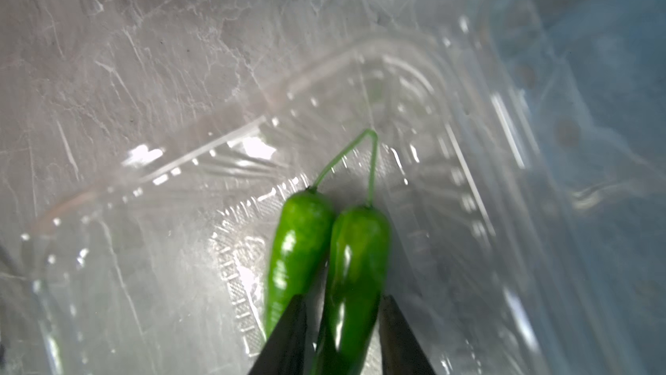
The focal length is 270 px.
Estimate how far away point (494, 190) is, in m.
0.106
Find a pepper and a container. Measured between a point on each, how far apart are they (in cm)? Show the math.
Pepper: at (361, 234), depth ≈ 9.9 cm
Container: at (552, 193), depth ≈ 10.2 cm
Difference in the image plane ≈ 7.5 cm
Depth difference = 10.2 − 9.9 = 0.3 cm
Straight-line distance = √(difference in the image plane² + depth difference²) = √(7.5² + 0.3²) = 7.5 cm
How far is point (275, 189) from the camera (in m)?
0.126
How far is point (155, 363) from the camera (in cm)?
13.8
